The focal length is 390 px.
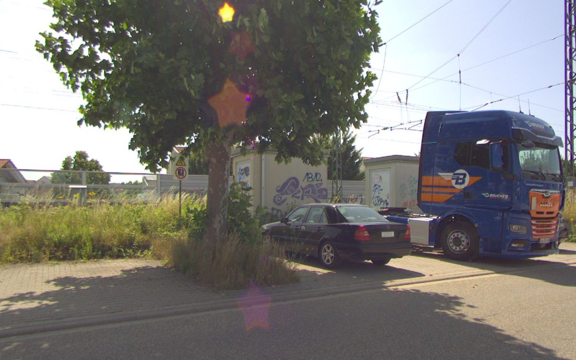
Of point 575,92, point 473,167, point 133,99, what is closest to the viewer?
point 133,99

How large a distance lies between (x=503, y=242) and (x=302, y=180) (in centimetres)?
646

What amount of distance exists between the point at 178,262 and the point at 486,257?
786 cm

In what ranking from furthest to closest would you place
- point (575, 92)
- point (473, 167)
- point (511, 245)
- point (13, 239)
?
point (575, 92)
point (473, 167)
point (511, 245)
point (13, 239)

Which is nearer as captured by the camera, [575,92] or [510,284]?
[510,284]

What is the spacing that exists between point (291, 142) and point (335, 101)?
4.78ft

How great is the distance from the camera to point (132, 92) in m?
6.59

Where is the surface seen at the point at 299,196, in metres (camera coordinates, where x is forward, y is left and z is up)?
(13.85, -0.38, -0.57)

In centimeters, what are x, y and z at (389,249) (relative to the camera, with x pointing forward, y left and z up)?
(837, -210, -141)

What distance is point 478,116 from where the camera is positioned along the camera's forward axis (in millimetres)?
10282

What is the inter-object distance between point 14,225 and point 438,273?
9.57 meters

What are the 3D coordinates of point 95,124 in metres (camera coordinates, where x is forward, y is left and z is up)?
(7.63, 3.86, 1.06)

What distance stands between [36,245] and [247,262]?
216 inches

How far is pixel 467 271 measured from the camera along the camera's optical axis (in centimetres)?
843

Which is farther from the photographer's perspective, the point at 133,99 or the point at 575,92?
the point at 575,92

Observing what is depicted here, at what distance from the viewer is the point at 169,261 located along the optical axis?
8.15 m

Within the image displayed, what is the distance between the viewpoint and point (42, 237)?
8.89 m

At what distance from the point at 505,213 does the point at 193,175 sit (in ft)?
76.6

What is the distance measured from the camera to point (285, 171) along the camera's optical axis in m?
13.6

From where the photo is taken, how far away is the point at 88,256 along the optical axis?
8928mm

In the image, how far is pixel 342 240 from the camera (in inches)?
322

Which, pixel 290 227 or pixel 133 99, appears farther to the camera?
pixel 290 227

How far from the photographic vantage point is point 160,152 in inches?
343
